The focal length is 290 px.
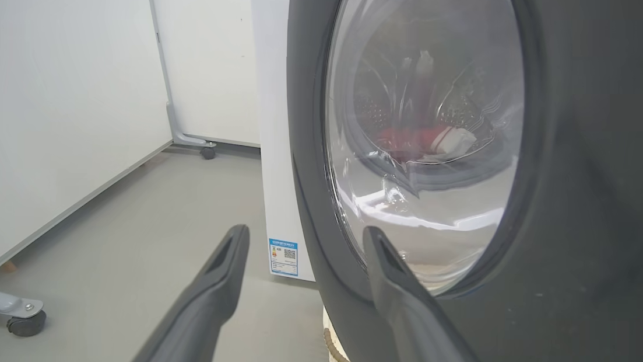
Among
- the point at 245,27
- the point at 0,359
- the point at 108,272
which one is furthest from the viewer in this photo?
the point at 245,27

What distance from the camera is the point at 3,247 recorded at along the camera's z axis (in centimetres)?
58.7

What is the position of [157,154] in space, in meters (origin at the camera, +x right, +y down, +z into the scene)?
(-0.713, -0.114, 1.215)

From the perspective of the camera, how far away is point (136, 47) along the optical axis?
0.905 metres

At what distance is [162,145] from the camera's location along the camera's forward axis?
1.151m

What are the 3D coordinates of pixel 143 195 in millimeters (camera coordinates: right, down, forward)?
(-603, 50, 941)

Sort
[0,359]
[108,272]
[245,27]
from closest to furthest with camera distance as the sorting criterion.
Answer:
[0,359], [108,272], [245,27]

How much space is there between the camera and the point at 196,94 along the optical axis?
109.4 cm

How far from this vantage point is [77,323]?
0.535 m

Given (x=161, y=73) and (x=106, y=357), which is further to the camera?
(x=161, y=73)

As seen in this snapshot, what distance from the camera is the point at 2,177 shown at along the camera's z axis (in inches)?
22.44

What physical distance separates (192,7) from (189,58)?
0.172 metres

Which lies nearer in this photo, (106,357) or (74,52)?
(106,357)

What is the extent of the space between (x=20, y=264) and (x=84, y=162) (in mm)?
302

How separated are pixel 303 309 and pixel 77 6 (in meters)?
0.930

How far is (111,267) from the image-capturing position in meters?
0.670

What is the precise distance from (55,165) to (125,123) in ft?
0.900

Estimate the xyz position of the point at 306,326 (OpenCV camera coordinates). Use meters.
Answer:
(-0.029, 0.295, 0.568)

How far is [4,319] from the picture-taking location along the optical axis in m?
0.519

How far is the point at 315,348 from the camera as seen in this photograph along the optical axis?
532mm

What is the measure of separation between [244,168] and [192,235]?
0.398 m

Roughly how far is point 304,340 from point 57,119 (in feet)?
2.631
